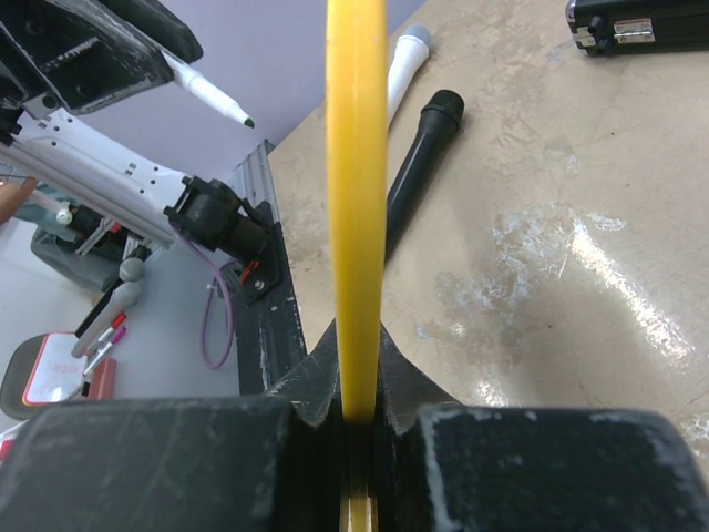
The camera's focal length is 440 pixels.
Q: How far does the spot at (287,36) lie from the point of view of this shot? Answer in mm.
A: 740 mm.
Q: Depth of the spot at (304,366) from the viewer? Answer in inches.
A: 3.9 in.
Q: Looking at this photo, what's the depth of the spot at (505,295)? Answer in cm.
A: 38.3 cm.
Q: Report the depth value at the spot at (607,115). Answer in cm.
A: 40.0 cm.
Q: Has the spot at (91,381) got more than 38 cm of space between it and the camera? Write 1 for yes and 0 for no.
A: 1
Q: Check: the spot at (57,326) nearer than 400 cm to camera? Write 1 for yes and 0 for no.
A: 1
